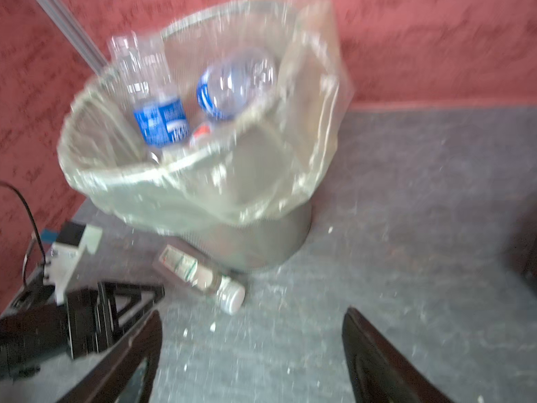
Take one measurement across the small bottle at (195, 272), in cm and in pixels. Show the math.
Actual size ≈ 16.0 cm
Edges: (162, 250), (242, 302)
Size in pixels = √((242 − 162)² + (302 − 250)²) = 95 px
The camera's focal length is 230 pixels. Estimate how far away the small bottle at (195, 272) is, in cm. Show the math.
Depth = focal length × actual size ÷ size in pixels = 230 × 16.0 ÷ 95 = 38.7 cm
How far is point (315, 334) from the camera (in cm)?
31.9
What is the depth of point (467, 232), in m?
0.33
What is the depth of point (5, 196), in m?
0.55
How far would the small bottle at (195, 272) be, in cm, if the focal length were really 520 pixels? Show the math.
Depth = focal length × actual size ÷ size in pixels = 520 × 16.0 ÷ 95 = 87.6 cm
